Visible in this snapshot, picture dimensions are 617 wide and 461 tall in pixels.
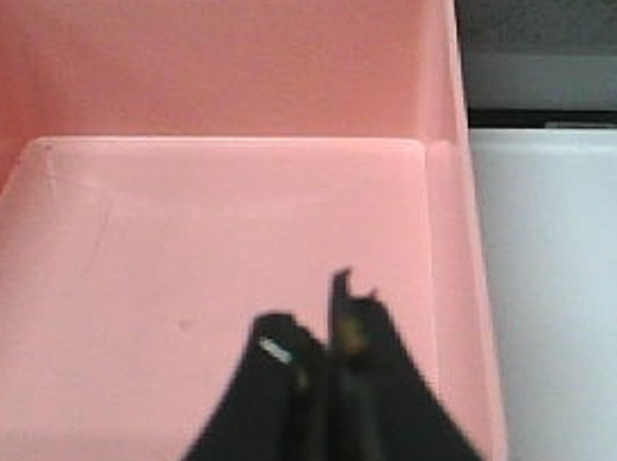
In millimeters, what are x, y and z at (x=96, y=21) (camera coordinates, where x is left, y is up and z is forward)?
(108, 106, 556)

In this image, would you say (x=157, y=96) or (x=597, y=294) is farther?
(x=157, y=96)

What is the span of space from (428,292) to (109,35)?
0.208 meters

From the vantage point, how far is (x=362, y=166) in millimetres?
579

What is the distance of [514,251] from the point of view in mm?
527

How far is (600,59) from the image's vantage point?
0.587 metres

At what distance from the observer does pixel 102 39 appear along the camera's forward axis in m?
0.562

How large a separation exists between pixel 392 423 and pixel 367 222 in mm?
453

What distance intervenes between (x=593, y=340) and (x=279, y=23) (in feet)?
0.699

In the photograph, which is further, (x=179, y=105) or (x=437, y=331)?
(x=179, y=105)

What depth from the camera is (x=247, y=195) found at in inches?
22.06

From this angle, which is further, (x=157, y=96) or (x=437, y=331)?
(x=157, y=96)

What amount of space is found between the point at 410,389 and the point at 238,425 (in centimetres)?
1.5

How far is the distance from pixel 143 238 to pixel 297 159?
9.6cm

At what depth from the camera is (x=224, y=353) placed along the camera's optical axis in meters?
0.476

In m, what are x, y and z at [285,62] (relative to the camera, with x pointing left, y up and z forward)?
(0.012, 0.086, 0.566)

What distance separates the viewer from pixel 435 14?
1.732 ft

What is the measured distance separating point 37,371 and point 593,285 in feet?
0.801

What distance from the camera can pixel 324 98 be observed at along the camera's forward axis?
580mm

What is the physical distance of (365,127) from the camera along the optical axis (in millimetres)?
590

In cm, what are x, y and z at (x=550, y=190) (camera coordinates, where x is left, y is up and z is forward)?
(-12.2, 2.0, 56.2)
